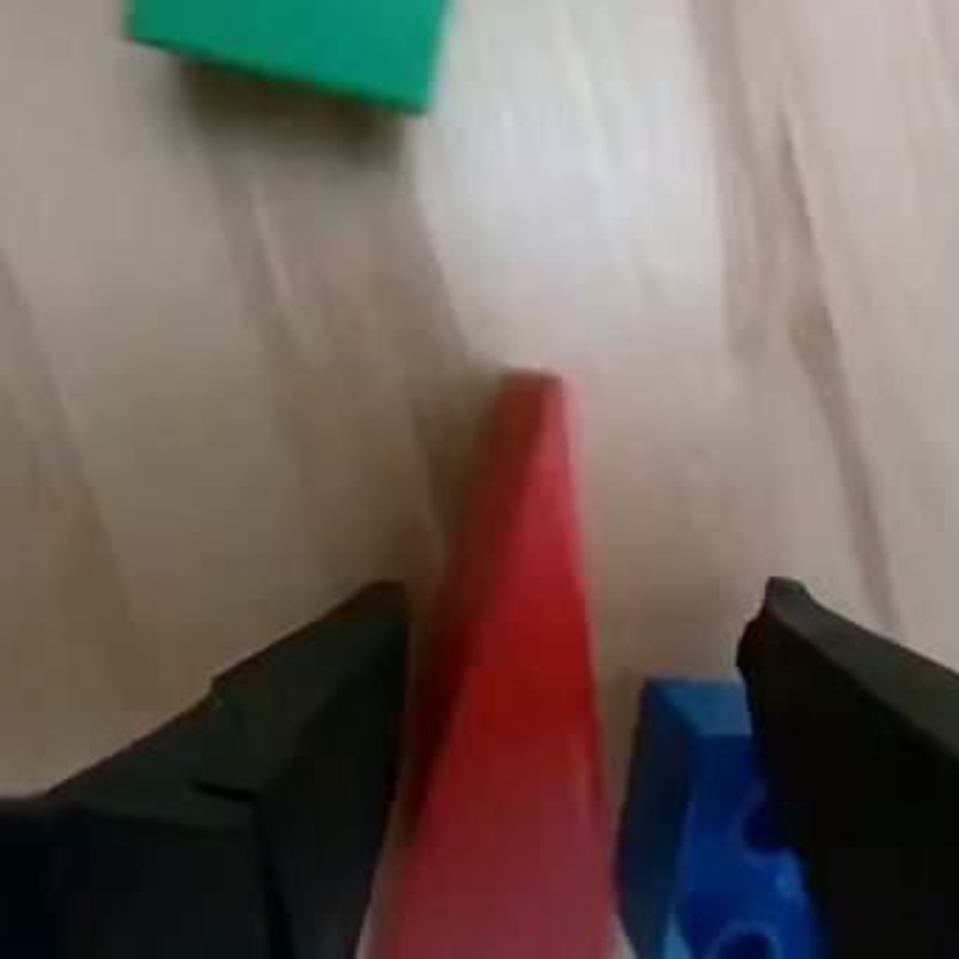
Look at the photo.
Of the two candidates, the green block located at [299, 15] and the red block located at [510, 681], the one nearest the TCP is the red block.
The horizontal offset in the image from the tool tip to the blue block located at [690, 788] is 1.1 cm right.
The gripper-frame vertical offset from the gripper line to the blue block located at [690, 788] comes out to 1.4 cm down.
